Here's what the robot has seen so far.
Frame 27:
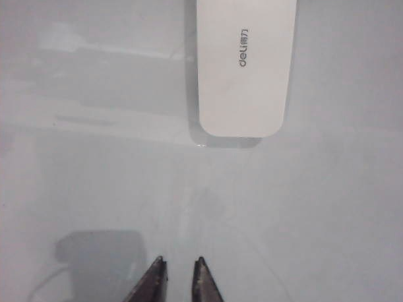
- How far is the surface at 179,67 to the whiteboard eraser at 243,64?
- Around 1.8 inches.
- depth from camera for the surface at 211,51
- Around 7.7 inches.
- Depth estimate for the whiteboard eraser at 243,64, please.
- About 7.7 inches.
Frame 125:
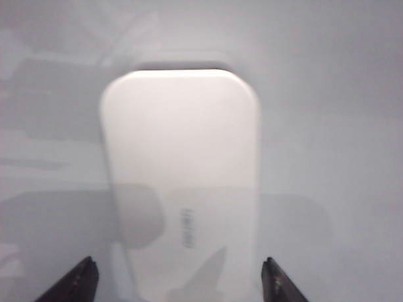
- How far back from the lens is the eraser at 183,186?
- Close to 5.2 inches.
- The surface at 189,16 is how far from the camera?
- 5.1 inches.
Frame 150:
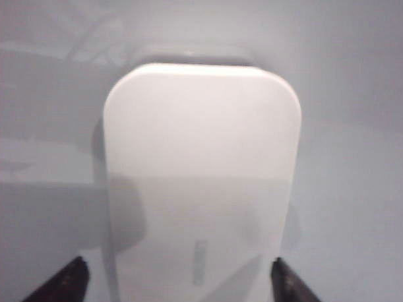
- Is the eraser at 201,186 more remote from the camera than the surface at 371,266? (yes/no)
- no
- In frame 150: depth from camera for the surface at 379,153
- Roughly 5.4 inches from the viewpoint.
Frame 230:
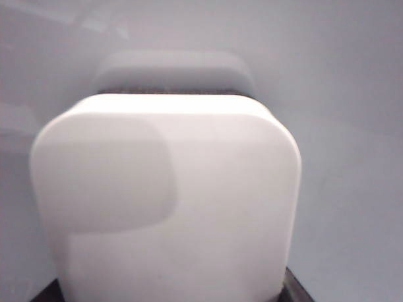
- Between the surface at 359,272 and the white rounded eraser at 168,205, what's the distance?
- Best guess: 4.5 inches.
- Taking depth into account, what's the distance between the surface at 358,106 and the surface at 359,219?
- I get 2.0 inches.
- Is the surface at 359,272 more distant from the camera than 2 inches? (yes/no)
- yes
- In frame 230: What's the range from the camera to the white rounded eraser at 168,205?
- I'd say 2.7 inches.
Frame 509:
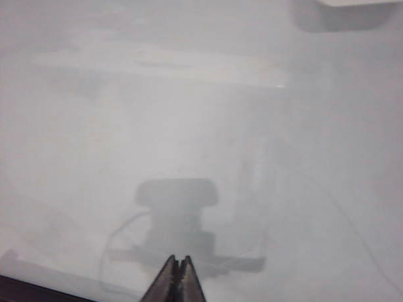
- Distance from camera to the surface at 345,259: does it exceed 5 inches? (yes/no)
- yes
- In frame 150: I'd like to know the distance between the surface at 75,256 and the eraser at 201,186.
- About 3.0 inches.
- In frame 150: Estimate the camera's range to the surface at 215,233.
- Estimated at 4.4 inches.
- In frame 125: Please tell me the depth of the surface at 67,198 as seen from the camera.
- The surface at 67,198 sits about 6.4 inches away.
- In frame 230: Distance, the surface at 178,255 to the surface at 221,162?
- I get 1.1 inches.
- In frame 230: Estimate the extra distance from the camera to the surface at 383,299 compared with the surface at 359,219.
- The surface at 383,299 is farther by 1.1 inches.
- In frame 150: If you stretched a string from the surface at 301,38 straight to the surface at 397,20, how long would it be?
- It's about 1.5 inches.
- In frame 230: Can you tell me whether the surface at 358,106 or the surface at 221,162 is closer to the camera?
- Looks like the surface at 221,162.
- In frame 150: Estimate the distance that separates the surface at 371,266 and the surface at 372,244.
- ~0.7 inches
